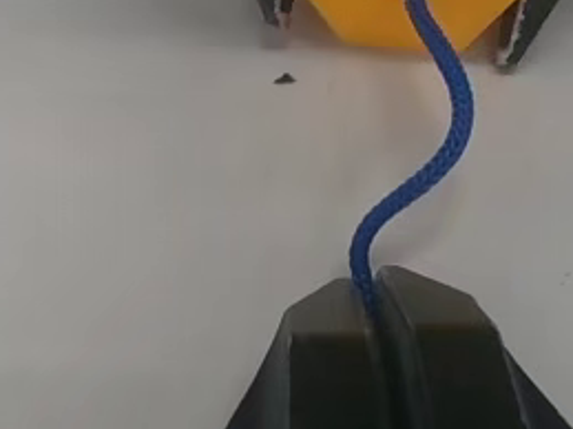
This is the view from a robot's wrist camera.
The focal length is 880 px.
- point 76,138 depth value: 11.8 cm
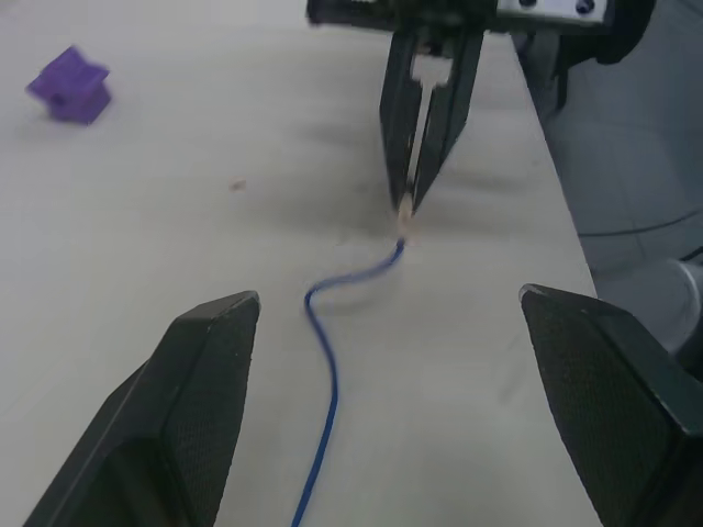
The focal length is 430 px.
- point 331,376 depth value: 16.0 cm
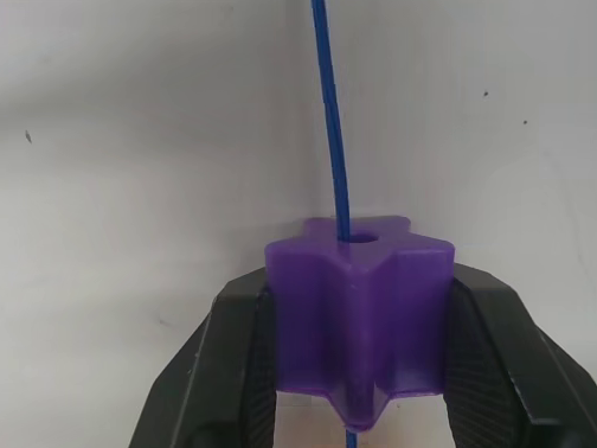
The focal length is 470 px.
- the purple block at 360,319 depth value: 7.5 cm
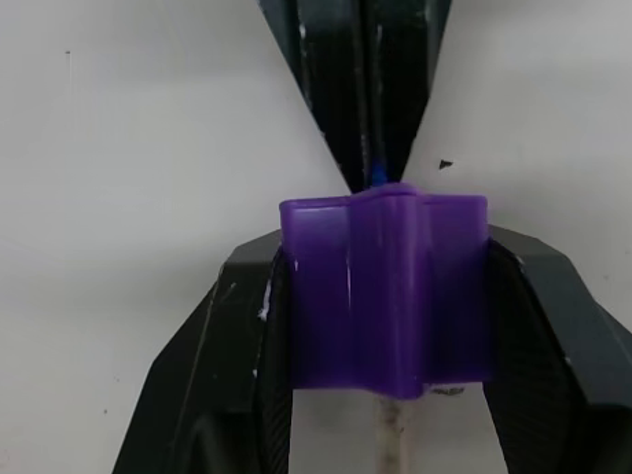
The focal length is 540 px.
- point 129,341 depth value: 10.2 cm
